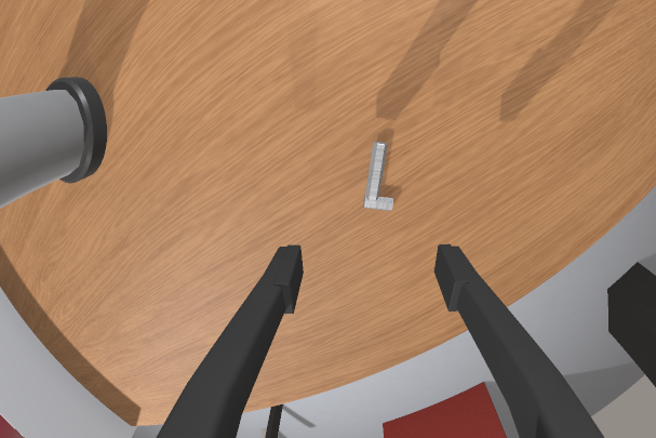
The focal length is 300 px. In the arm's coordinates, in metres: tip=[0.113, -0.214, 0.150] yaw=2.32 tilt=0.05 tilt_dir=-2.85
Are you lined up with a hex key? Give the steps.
Hex key: at (376, 180)
Going straight down, the gripper lands at: (363, 211)
Gap right in the image ≈ 0.008 m
Gap up in the image ≈ 0.025 m
Image right, in the arm's axes = (cos(yaw), sin(yaw)) = (cos(2.32), sin(2.32)) = (-0.681, 0.732)
Image up, in the arm's axes = (-sin(yaw), cos(yaw)) = (-0.732, -0.681)
Move = gap right × image right + gap up × image up = 0.008 × (-0.681, 0.732) + 0.025 × (-0.732, -0.681) = (-0.024, -0.011) m
New position = tip + move = (0.113, -0.214) + (-0.024, -0.011) = (0.089, -0.225) m
Length of the move = √((-0.024)² + (-0.011)²) = 0.026 m
Lined up (within 0.02 m)? 0.026 ≥ 0.02, so no
